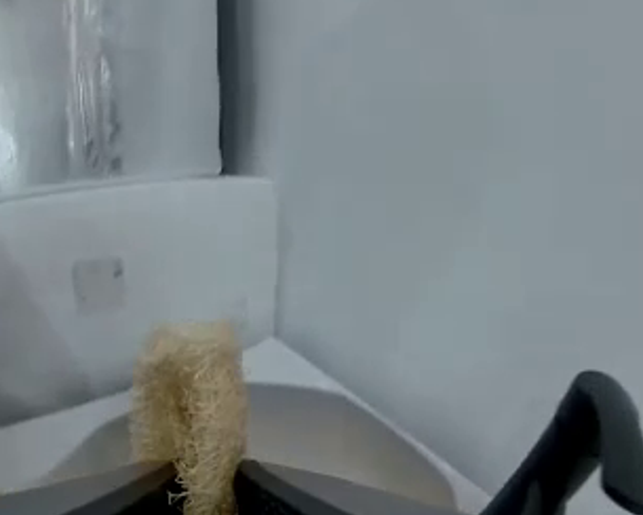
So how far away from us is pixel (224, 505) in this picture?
Depth: 7.9 centimeters.
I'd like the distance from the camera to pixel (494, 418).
Looks like 27.3 centimeters.
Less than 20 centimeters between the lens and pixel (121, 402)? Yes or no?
no
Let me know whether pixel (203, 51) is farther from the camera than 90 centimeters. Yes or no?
no
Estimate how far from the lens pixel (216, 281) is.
It's about 39.9 centimeters away.
